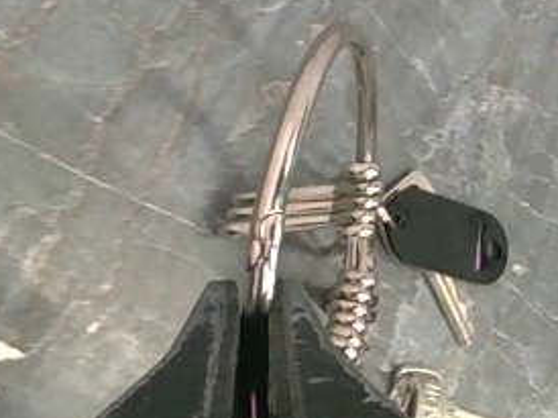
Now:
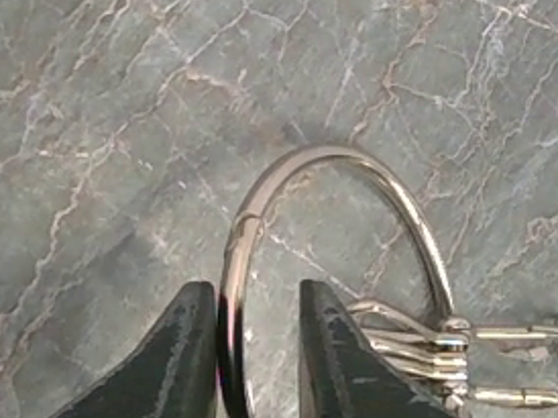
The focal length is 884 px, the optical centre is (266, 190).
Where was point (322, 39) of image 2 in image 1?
out of view
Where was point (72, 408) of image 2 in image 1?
on the gripper
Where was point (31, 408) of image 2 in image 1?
out of view
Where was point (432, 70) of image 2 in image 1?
out of view
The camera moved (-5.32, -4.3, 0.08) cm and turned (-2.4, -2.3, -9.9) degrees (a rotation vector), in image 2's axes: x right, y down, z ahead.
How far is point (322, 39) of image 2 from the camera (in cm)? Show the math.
Match in image 1: out of view, so can't triangulate
Depth: about 19.1 cm
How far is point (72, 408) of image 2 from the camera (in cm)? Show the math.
Match in image 1: it moves with the camera, so can't triangulate
Depth: about 9.4 cm
